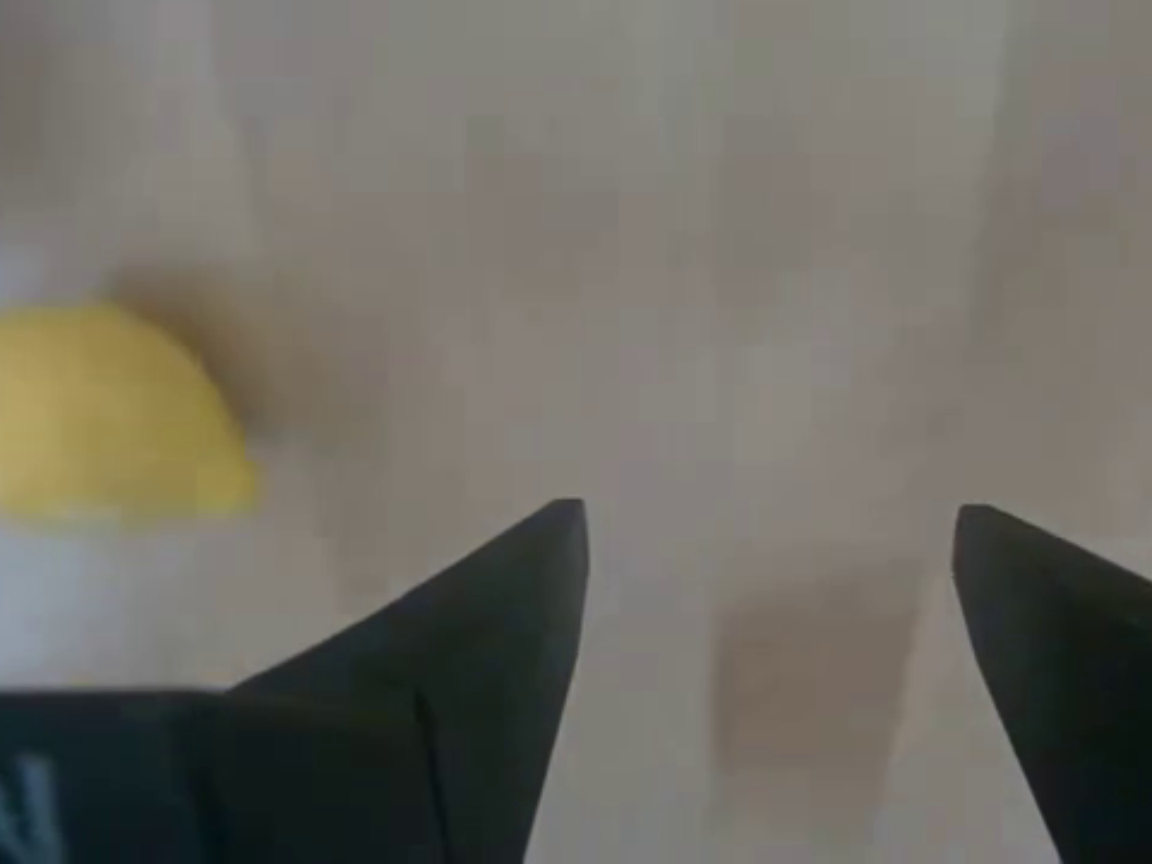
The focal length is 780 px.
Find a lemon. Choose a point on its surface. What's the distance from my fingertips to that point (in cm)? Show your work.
Where the fingertips would meet: at (770, 562), depth ≈ 10.9 cm
Lemon: at (85, 433), depth ≈ 12.6 cm
Forward = object depth - fingertip depth = 12.6 - 10.9 = 1.7 cm
Right of the fingertips ≈ -10.9 cm
Down from the fingertips ≈ -1.8 cm
Distance = √(forward² + right² + down²) = √(1.7² + (-10.9)² + (-1.8)²) = 11.2 cm
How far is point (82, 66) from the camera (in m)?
0.13
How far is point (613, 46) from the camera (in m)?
0.12
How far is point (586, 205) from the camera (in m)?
0.13
